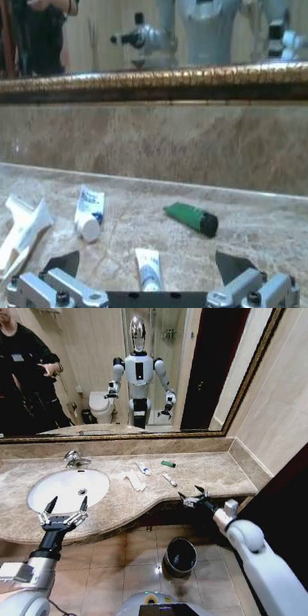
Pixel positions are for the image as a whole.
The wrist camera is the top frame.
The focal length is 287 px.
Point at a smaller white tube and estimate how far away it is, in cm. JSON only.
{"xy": [148, 265], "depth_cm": 37.7}
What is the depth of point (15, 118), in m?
0.759
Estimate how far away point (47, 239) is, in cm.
47.0
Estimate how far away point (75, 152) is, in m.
0.694
